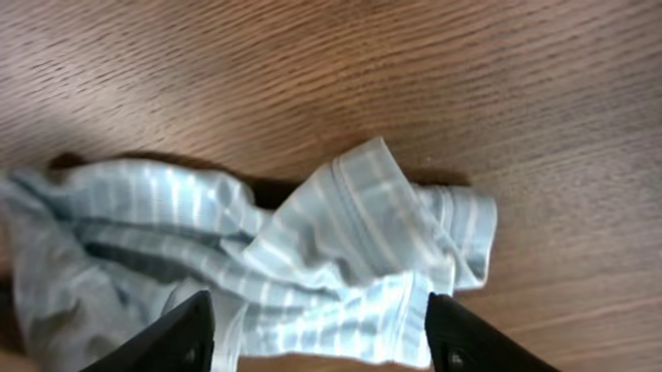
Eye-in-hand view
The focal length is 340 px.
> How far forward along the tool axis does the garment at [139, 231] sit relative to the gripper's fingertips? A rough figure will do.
6 centimetres forward.
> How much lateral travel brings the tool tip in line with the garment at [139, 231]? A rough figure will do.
Roughly 9 centimetres left for the garment at [139, 231].
